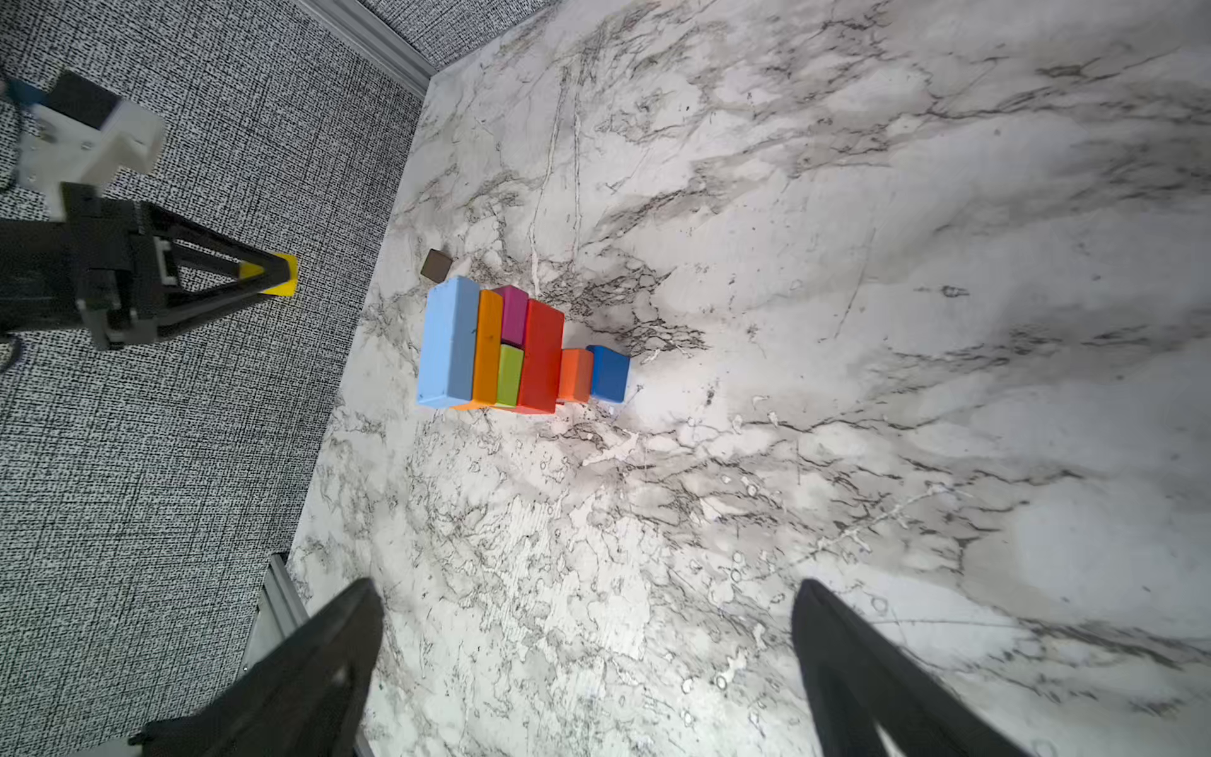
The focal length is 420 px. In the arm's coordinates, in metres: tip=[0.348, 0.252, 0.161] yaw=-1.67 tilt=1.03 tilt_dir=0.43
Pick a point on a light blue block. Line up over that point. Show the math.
Light blue block: pixel (451, 311)
Where the gripper would land: (781, 566)
Offset right in the picture ~ -0.106 m
Offset up in the picture ~ 0.112 m
Picture right, in the arm's axes = (cos(yaw), sin(yaw)) = (cos(-1.67), sin(-1.67)) = (-0.099, -0.995)
Picture up, in the arm's axes = (-sin(yaw), cos(yaw)) = (0.995, -0.099)
Move = offset right * picture right + offset up * picture up = -0.106 * (-0.099, -0.995) + 0.112 * (0.995, -0.099) = (0.122, 0.094) m
Goal = tip + move = (0.348, 0.252) + (0.122, 0.094) = (0.470, 0.346) m
Length of the move = sqrt(0.122**2 + 0.094**2) = 0.154 m
Already lined up (within 0.02 m)? 0.154 >= 0.02, so no
